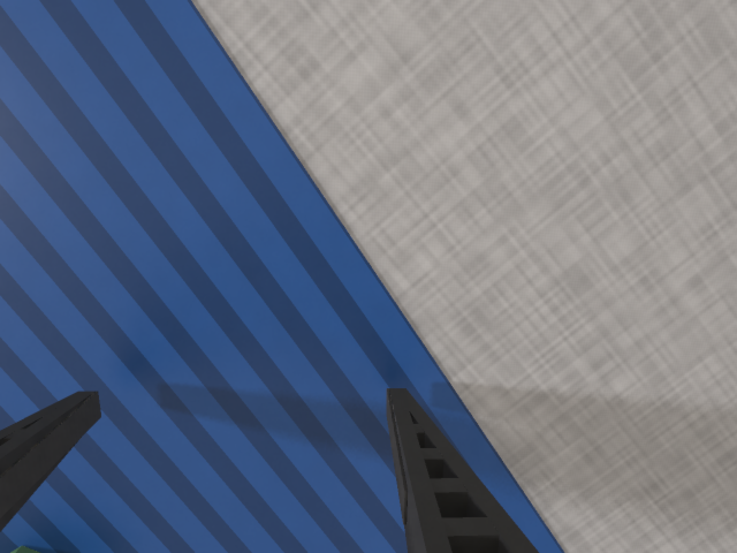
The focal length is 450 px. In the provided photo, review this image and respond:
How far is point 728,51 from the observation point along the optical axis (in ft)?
0.33

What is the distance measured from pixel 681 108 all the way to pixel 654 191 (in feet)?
0.06

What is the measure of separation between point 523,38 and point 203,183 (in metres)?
0.08

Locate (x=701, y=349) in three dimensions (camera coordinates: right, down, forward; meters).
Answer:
(0.086, 0.019, 0.117)

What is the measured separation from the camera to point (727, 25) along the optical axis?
10.0cm

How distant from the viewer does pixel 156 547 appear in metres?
0.13

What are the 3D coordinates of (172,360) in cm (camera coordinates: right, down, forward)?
(-5.0, 2.1, 11.4)

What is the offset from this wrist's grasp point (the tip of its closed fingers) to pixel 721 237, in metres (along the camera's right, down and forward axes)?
(0.116, -0.040, 0.002)

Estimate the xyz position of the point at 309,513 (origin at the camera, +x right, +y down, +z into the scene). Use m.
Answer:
(-0.016, 0.065, 0.125)

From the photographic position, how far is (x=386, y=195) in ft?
0.35

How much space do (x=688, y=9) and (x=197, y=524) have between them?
0.573ft

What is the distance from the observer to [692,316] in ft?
0.38

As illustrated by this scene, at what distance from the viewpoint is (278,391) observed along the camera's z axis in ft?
0.38

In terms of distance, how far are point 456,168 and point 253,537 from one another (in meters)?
0.11

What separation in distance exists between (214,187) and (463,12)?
0.07 m

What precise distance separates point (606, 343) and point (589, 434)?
0.085 feet

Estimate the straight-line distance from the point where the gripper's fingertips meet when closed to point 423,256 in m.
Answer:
0.06

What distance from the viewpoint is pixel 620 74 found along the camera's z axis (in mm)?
102

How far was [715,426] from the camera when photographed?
12.2cm

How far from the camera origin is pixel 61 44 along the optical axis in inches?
3.85
